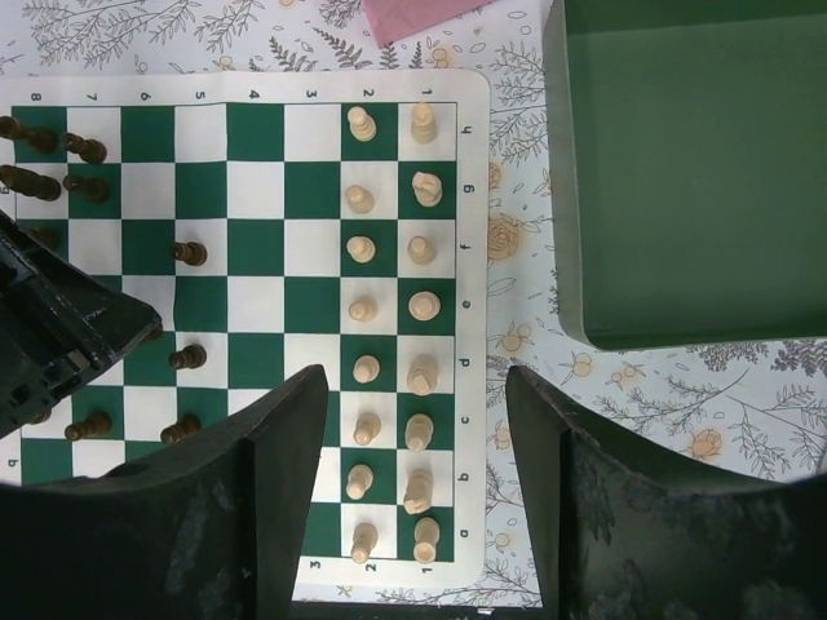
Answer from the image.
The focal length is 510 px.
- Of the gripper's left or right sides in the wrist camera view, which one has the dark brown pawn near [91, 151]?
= left
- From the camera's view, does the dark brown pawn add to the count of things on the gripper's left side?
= yes
